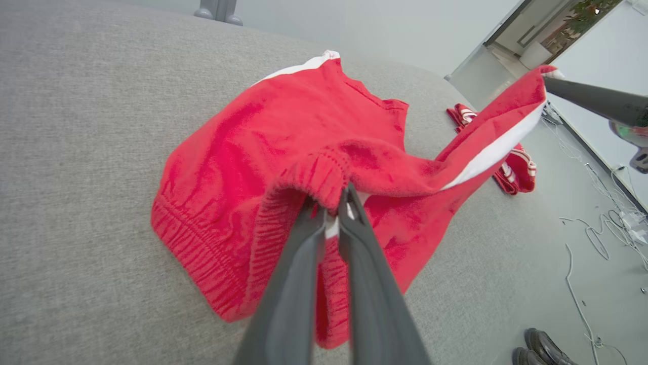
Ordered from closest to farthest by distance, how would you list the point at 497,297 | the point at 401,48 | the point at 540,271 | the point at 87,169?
1. the point at 87,169
2. the point at 497,297
3. the point at 540,271
4. the point at 401,48

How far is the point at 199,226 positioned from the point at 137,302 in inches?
1.93

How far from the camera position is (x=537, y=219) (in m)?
0.406

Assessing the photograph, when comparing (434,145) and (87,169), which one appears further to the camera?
(434,145)

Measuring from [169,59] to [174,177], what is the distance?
136mm

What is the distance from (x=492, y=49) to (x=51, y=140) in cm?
497.8

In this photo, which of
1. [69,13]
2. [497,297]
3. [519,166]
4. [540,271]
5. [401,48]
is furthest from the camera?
[401,48]

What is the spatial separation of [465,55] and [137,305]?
127.9 centimetres

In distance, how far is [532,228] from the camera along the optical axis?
15.06 inches

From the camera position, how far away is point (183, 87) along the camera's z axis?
0.211m

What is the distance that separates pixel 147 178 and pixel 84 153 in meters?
0.039

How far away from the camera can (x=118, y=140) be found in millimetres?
162

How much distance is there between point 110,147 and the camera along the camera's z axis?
6.19 inches

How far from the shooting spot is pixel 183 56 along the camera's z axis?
235 millimetres

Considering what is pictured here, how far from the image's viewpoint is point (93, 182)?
14.3 centimetres

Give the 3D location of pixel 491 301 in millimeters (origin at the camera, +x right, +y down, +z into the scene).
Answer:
(181, 138, 259)

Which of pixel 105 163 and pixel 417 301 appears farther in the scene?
pixel 417 301

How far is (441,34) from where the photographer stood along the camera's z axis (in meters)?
0.884

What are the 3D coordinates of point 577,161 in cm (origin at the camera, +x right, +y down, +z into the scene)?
(249.3, -11.4, 231.7)

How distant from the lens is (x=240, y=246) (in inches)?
6.13

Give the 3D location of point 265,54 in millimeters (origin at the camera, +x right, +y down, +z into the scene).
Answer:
(-72, -147, 302)

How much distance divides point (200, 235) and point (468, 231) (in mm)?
284

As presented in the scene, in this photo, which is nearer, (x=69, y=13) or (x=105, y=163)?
(x=105, y=163)
